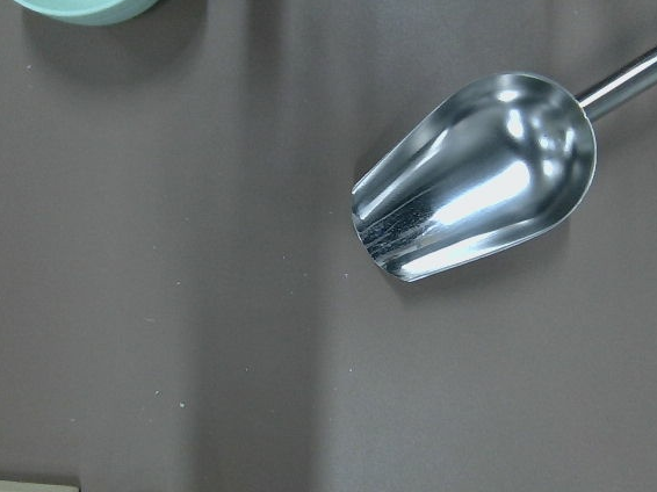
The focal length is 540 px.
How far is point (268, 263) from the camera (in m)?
0.359
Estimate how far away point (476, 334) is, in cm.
34.5
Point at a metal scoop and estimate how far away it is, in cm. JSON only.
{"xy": [496, 166], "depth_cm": 32.0}
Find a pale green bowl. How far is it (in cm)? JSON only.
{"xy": [112, 7], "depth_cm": 31.9}
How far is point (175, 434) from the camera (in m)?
0.365
